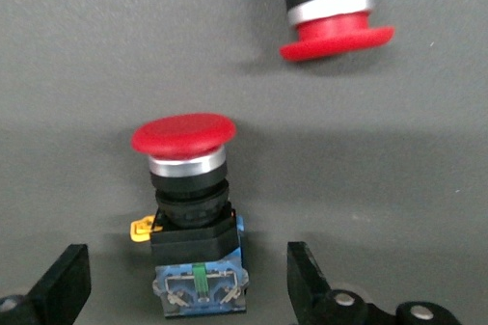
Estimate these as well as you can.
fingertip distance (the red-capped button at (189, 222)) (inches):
1.4
